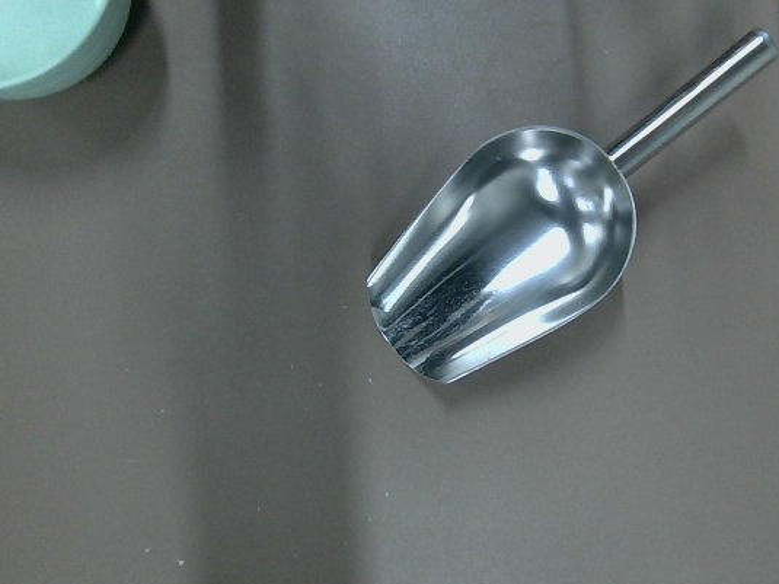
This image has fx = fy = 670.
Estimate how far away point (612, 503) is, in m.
0.367
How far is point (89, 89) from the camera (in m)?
0.371
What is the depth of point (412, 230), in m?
0.345
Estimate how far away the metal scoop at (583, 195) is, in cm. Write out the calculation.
Real span ~ 8.1 cm
Opposite edges: (512, 129), (633, 242)
Span in the image = sqrt((633 - 512)**2 + (242 - 129)**2) = 166 px
Depth = focal length * real span / span in the image = 670 * 8.1 / 166 = 32.7 cm
